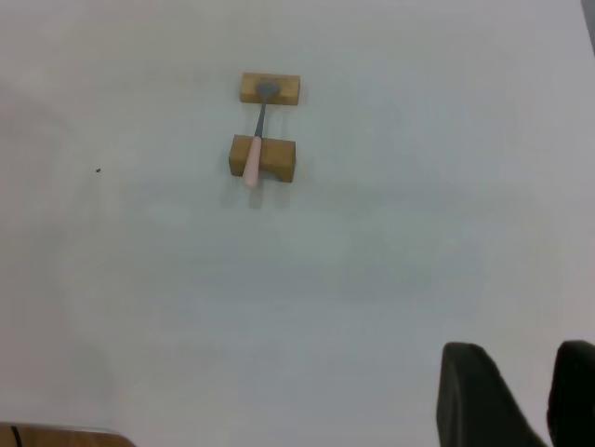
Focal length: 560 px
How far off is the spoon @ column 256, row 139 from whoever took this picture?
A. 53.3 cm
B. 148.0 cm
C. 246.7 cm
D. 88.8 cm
A
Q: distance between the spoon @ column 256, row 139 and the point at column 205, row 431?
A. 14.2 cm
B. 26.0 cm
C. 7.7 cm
B
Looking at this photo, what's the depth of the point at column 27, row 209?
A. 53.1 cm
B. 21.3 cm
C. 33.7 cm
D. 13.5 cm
A
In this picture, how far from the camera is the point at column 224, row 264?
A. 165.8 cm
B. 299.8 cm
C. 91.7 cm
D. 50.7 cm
D
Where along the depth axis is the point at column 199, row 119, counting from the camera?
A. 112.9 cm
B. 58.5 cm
B
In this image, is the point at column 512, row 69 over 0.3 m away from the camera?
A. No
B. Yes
B
